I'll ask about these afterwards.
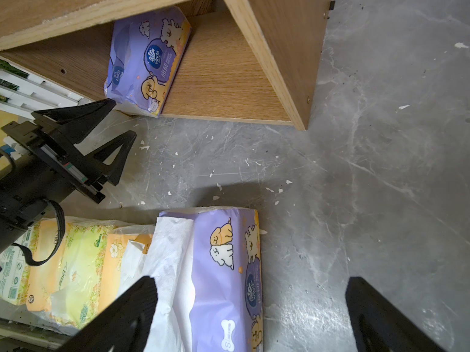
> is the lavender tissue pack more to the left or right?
left
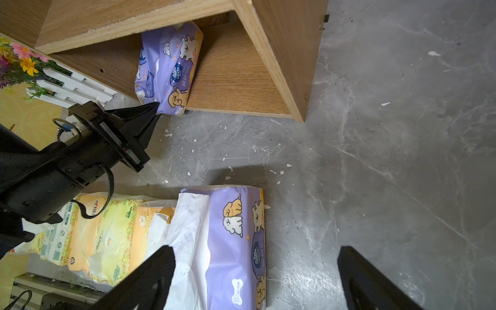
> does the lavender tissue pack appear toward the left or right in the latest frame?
left
